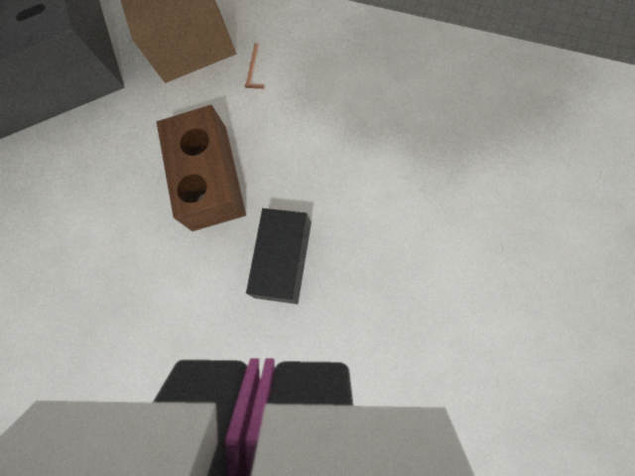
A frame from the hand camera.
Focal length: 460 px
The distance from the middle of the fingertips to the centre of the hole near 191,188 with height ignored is 7.2 in.
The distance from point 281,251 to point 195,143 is 5.0 in.
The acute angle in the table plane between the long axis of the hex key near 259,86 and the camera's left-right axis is 82 degrees.
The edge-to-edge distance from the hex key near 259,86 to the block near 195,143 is 1.6 in.
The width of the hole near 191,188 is 0.9 in.
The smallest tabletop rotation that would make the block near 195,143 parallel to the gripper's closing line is 74 degrees.
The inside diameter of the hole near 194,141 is 0.9 in.
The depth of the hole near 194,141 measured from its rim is 1.2 in.
